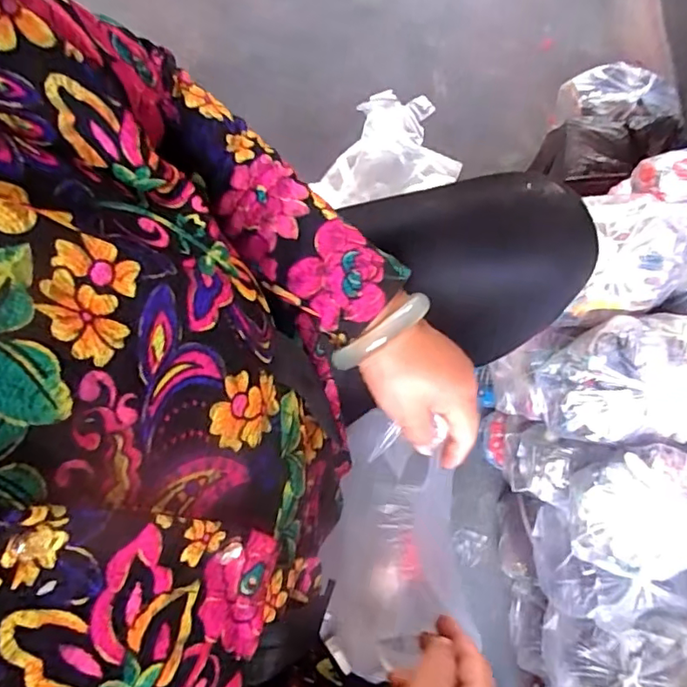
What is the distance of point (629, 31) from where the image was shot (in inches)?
38.40

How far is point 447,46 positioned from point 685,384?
0.708 meters

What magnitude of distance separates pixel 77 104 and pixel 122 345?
9.2 centimetres

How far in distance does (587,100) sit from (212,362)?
0.836 m

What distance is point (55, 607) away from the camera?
186mm

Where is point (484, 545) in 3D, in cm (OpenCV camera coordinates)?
(19.6, 27.9, 78.4)

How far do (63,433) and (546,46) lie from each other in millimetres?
1051

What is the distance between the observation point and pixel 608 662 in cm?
60.8

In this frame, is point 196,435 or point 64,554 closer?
point 64,554

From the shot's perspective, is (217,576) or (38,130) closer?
(38,130)

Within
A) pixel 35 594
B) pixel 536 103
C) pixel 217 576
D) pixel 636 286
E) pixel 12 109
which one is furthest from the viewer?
pixel 536 103

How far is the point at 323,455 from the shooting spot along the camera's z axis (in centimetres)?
41.1

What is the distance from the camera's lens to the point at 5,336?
0.580 feet

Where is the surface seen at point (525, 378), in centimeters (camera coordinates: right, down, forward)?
(21.3, 4.1, 65.9)

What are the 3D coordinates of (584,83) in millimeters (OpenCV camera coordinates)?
(376, -405, 867)

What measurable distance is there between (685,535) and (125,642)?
0.553 metres

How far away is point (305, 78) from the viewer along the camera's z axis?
3.384 ft

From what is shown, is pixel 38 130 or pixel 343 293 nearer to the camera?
pixel 38 130

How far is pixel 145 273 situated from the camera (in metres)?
0.228

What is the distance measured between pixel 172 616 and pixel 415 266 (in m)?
0.327

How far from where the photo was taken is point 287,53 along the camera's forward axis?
104.9 cm

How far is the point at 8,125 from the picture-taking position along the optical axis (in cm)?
20.7

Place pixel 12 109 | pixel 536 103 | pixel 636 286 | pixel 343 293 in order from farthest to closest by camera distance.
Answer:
pixel 536 103 > pixel 636 286 > pixel 343 293 > pixel 12 109
